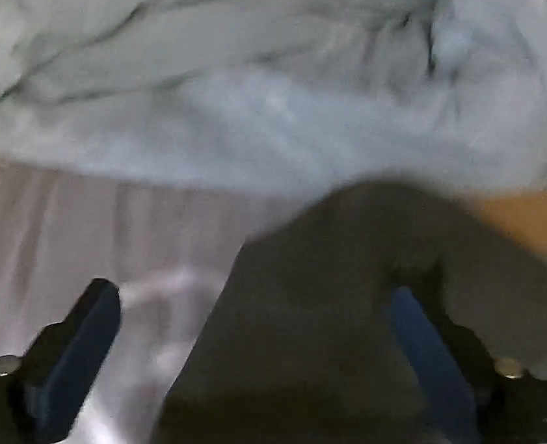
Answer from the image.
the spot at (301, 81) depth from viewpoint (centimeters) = 32.2
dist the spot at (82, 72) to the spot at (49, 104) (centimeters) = 4.3
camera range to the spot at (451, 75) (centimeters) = 34.3
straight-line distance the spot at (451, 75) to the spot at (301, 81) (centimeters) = 15.4
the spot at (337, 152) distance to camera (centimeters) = 30.7
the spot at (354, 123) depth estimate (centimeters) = 30.5
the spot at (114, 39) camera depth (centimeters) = 31.8
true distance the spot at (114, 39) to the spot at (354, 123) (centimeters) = 22.8
